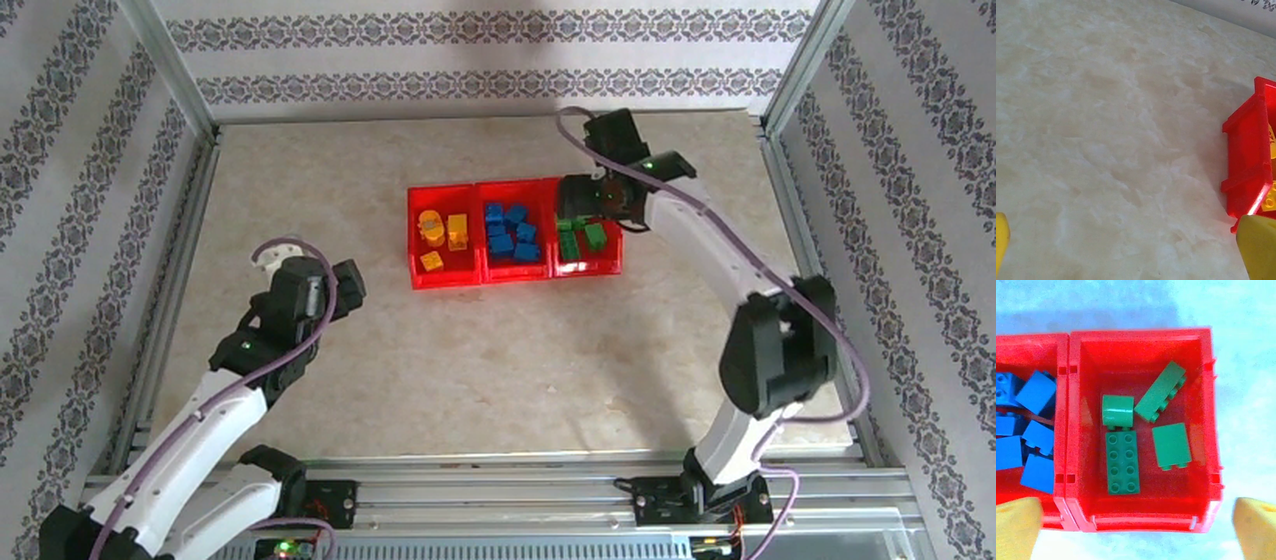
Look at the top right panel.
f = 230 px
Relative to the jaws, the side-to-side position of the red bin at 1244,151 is 142 mm right.
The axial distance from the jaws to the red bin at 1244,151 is 166 mm.
